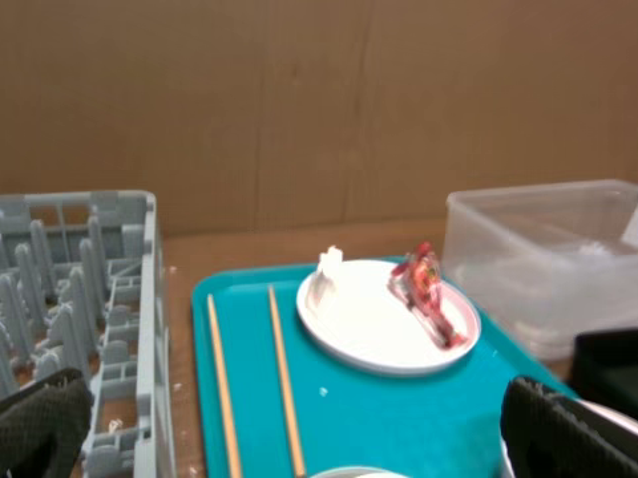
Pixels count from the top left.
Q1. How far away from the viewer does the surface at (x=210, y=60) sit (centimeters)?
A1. It's 53 centimeters away.

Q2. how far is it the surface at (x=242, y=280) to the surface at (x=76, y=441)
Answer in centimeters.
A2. Around 42 centimeters.

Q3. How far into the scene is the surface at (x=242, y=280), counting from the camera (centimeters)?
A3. Estimated at 50 centimeters.

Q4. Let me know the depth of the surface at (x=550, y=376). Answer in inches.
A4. Depth: 15 inches.

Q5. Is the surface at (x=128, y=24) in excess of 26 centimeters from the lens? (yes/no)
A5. Yes.

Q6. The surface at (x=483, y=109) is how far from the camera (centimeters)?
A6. 70 centimeters, roughly.

